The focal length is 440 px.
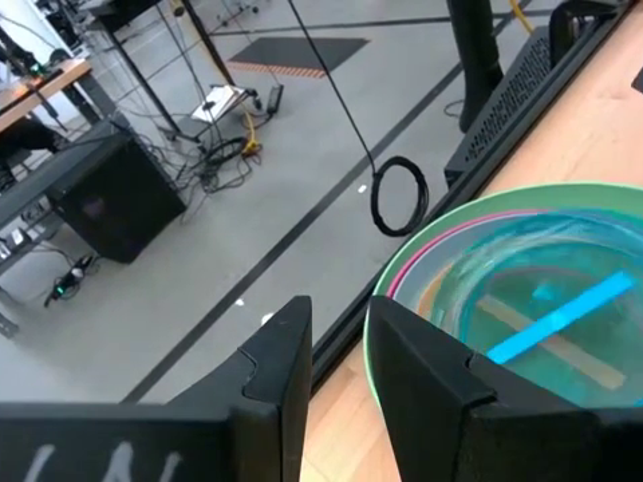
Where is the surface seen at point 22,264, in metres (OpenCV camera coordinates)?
(-1.923, 0.150, 2.687)

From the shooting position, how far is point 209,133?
2734 mm

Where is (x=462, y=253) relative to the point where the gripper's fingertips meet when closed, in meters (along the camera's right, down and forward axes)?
(0.102, -0.010, 0.227)

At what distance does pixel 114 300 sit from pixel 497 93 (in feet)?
6.11

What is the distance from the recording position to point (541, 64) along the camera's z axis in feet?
3.49

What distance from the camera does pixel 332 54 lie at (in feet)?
10.15

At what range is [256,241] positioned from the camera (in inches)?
77.13

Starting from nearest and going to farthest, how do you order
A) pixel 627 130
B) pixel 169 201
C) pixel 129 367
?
pixel 627 130 < pixel 129 367 < pixel 169 201

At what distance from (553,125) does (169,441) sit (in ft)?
1.75

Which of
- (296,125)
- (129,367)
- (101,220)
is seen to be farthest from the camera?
(296,125)

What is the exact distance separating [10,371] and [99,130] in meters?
1.26

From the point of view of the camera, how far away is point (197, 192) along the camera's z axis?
8.089 feet

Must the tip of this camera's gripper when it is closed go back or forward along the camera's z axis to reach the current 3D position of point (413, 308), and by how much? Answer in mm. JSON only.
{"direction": "forward", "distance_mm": 216}

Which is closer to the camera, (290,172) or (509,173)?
(509,173)

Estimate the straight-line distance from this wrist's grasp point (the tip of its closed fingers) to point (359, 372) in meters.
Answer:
0.26

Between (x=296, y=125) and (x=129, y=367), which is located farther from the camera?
(x=296, y=125)

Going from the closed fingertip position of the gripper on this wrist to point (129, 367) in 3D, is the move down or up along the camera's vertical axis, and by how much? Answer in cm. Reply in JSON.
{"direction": "down", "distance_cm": 49.2}

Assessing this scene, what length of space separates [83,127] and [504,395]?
8.867 ft

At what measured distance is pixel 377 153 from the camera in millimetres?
2088

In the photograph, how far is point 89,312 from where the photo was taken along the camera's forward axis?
6.798ft

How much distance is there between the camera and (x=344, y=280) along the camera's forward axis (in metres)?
1.60

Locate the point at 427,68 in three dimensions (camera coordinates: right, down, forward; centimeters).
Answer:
(59.8, -97.2, 247.5)

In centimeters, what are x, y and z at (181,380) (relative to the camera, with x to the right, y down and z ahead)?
(-51.3, 51.2, 155.9)

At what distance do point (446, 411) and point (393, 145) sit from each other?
6.894 feet

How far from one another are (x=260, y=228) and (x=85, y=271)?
110.2 cm

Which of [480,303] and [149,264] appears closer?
[480,303]

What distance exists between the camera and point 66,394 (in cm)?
173.7
